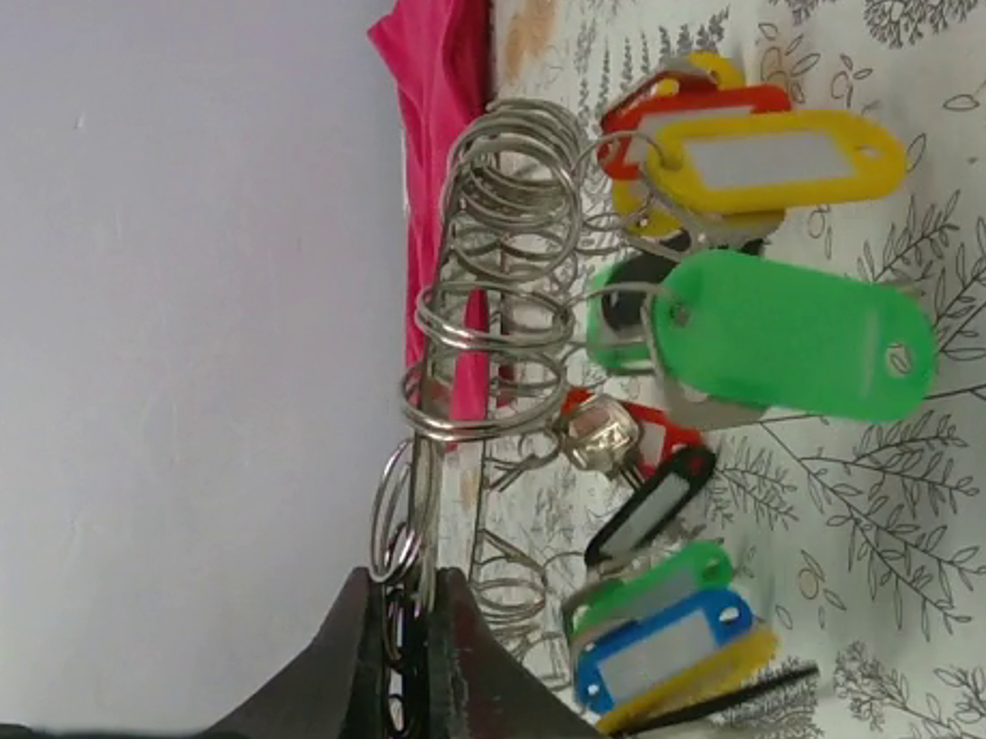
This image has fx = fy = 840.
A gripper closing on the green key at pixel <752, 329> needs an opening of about 2.4 cm.
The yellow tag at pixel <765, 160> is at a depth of 15.4 cm.
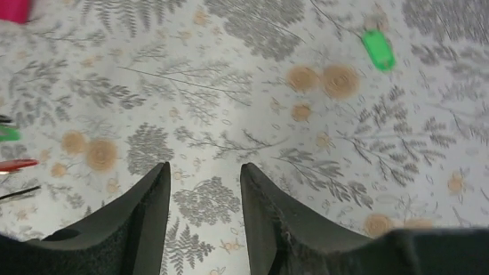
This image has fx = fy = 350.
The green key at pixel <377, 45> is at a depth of 38.0 cm.
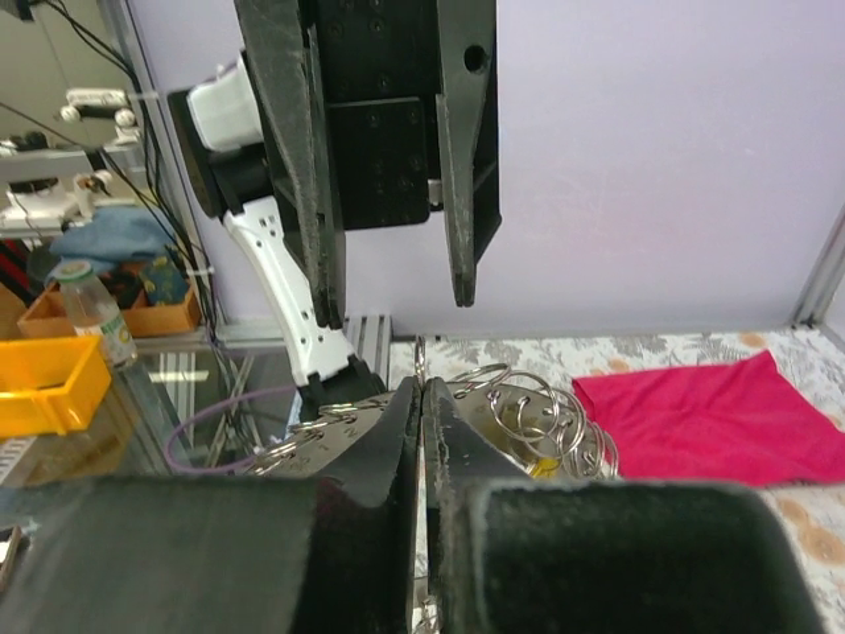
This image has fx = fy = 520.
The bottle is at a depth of 72.7 cm.
